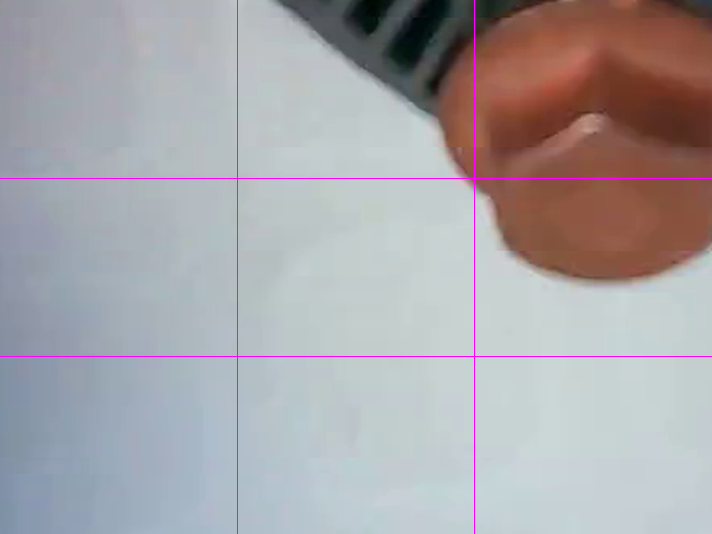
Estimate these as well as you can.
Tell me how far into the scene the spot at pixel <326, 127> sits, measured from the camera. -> 32.0cm
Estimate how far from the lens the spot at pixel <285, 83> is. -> 32.5cm
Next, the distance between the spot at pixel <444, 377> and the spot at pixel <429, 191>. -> 7.8cm
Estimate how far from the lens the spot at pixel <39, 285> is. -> 33.2cm
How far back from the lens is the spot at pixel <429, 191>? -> 30.9cm
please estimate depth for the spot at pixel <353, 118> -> 31.8cm
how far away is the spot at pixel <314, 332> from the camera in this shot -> 31.3cm
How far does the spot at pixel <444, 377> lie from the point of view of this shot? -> 30.3cm
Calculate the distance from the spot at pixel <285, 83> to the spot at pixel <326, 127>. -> 2.7cm
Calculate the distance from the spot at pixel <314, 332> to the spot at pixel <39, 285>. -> 12.4cm
